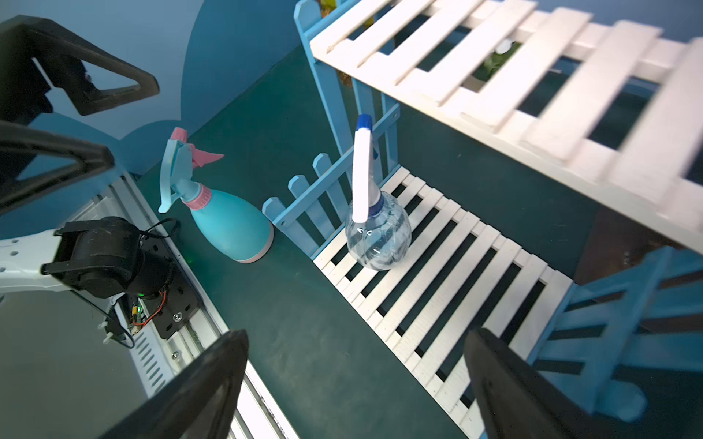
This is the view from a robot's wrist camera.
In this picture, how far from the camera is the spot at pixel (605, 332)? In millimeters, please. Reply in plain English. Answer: 203 millimeters.
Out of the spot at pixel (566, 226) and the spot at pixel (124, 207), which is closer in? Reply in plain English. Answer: I'd say the spot at pixel (566, 226).
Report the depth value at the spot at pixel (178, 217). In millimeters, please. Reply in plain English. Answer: Estimated at 503 millimeters.
